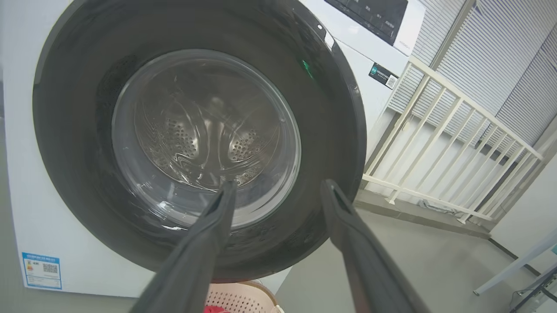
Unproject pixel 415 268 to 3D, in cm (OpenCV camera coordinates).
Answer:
(70.8, 60.8, 108.2)

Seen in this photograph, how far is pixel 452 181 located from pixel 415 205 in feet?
1.154

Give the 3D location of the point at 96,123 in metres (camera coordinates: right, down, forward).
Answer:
(-0.266, -0.041, 0.304)

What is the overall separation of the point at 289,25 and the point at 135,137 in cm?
30.5

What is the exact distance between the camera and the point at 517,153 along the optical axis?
65.83 inches

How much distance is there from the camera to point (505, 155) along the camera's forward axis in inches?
66.16

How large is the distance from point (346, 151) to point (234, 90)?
0.670 feet

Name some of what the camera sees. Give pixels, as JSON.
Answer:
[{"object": "glass", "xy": [205, 143]}]

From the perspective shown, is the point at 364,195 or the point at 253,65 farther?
the point at 364,195

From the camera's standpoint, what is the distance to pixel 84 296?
46.0 cm

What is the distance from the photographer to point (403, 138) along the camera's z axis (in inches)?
58.07

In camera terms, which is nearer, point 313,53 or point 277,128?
point 313,53

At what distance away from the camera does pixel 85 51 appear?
0.825ft

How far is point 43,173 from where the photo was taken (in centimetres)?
32.8

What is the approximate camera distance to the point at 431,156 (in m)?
1.533

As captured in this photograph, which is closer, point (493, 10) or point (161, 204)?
point (161, 204)

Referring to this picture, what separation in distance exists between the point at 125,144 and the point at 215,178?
170 millimetres

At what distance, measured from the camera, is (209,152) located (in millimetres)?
416
